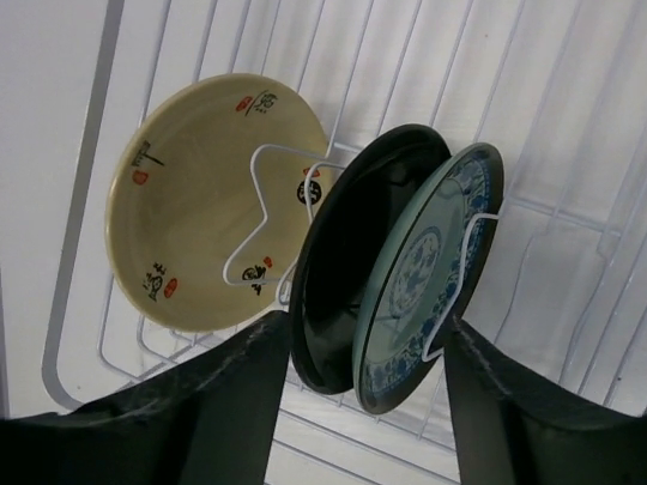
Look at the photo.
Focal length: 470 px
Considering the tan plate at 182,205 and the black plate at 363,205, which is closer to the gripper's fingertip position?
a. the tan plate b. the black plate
b.
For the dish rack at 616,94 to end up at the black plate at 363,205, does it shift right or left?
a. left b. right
a.
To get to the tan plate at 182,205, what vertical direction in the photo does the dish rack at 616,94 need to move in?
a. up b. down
b.
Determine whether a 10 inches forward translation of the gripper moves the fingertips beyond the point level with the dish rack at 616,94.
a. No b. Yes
b.
